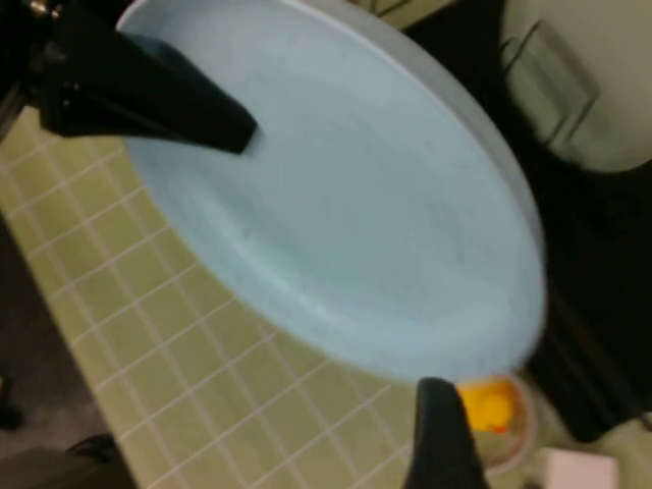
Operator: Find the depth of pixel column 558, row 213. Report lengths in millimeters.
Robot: 555
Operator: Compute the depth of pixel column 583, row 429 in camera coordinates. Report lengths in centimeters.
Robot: 51.0
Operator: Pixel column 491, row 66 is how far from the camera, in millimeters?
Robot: 611
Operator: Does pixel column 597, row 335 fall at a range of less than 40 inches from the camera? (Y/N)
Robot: Y
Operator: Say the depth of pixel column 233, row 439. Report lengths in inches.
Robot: 20.5
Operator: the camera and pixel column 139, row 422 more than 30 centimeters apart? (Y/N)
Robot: Y
